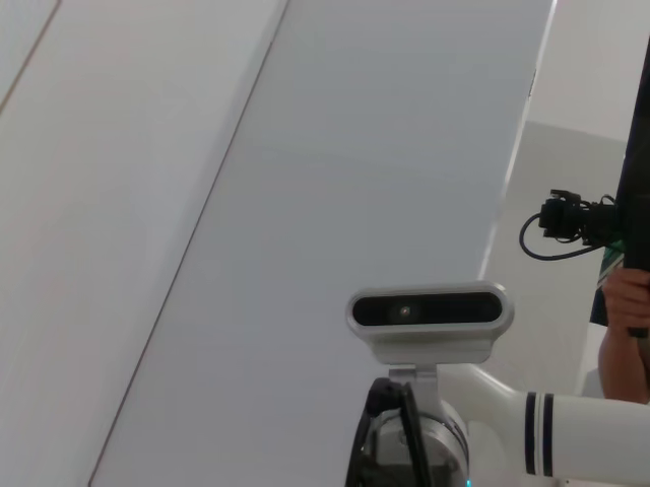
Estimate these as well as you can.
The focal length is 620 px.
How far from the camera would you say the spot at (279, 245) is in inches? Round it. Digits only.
33

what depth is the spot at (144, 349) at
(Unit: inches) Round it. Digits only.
33

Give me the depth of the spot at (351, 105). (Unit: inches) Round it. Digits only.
35

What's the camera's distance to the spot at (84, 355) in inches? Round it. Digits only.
28

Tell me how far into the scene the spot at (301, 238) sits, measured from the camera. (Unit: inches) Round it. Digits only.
33

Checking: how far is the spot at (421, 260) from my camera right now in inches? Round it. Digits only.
32

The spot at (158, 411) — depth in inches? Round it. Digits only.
32

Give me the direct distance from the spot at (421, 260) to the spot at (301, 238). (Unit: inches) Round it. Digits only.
7

